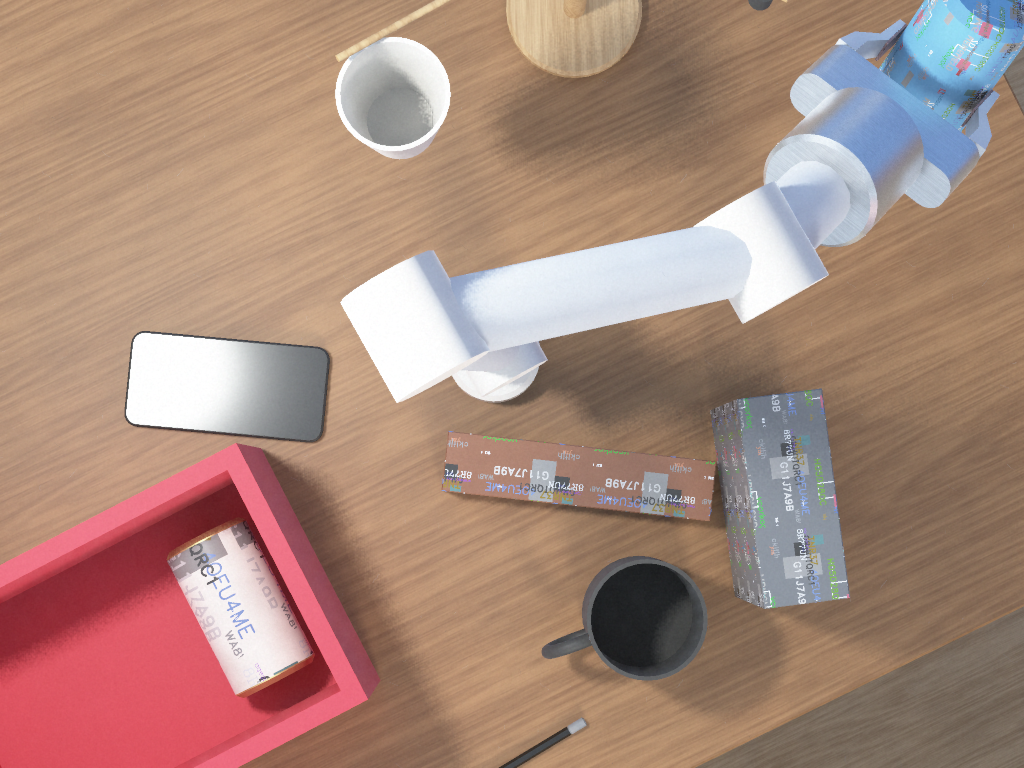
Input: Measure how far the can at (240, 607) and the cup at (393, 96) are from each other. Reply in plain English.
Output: A straight line from the can at (240, 607) to the cup at (393, 96) would be 0.4 m long.
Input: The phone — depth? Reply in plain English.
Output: Measured from the camera, the phone is 1.8 m away.
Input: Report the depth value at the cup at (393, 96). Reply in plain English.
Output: The range from the camera to the cup at (393, 96) is 1.6 m.
